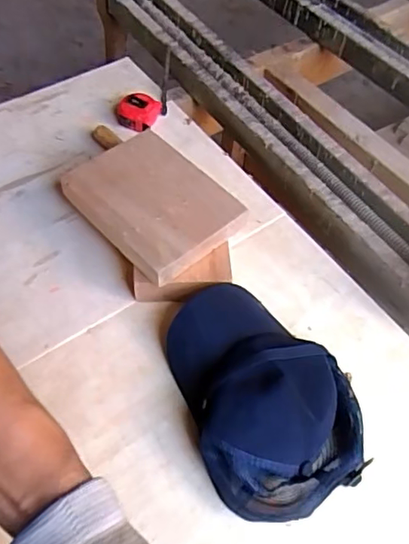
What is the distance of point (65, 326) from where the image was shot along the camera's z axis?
653 mm

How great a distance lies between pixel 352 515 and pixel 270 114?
600 millimetres

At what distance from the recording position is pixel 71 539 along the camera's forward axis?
0.30 m

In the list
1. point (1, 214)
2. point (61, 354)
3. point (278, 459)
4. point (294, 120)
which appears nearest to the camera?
point (278, 459)

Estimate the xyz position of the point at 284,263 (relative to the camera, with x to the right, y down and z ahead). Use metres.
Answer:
(0.108, -0.011, 0.724)

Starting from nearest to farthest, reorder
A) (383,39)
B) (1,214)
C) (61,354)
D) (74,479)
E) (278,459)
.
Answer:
(74,479) → (278,459) → (61,354) → (1,214) → (383,39)

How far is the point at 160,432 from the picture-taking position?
58.7 centimetres

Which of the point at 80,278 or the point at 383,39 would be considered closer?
the point at 80,278

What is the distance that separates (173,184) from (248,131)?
211mm

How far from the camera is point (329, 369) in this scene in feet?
1.96

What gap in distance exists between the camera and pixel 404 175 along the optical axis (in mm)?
849

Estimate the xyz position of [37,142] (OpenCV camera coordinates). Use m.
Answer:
(-0.268, -0.208, 0.847)

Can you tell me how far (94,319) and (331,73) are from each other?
796mm

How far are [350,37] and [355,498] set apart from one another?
0.82 meters

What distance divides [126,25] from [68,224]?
0.57 metres

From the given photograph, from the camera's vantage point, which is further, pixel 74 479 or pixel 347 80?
pixel 347 80

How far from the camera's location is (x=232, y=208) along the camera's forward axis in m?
0.66

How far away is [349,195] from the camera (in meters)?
0.77

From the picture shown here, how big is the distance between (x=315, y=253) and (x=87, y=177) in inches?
12.79

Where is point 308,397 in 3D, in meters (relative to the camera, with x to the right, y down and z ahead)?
(0.106, 0.128, 0.549)

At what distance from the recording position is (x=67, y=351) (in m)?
0.64

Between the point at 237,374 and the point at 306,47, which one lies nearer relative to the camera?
the point at 237,374

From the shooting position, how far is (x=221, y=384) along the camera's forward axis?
559 millimetres
